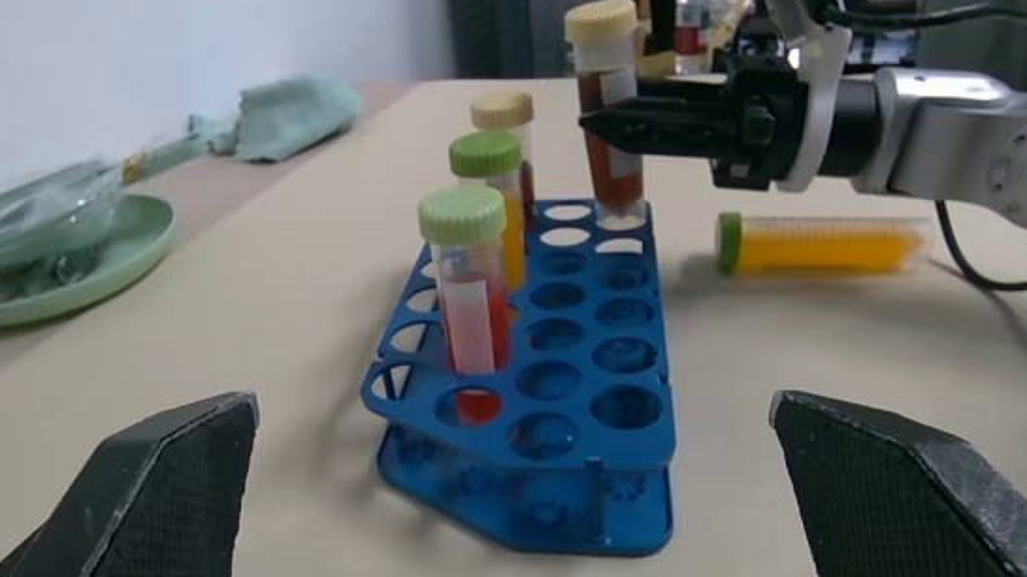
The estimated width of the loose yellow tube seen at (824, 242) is 3 centimeters.
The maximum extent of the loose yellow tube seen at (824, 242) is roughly 11 centimeters.
